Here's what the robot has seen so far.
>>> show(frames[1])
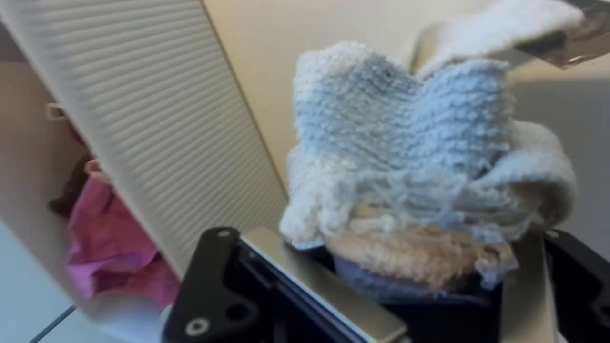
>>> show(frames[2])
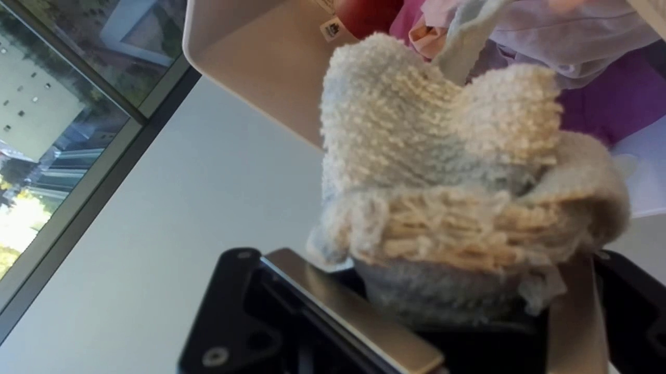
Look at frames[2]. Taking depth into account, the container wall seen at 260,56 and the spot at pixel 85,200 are 0.982 m apart.
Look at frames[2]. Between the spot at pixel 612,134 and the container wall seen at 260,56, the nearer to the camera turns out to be the spot at pixel 612,134.
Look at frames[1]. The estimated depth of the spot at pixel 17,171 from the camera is 0.400 m.
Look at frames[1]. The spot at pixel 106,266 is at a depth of 0.377 m.
